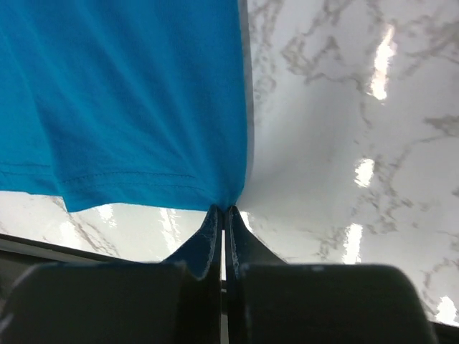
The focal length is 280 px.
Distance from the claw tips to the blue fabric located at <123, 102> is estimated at 7.4 centimeters.
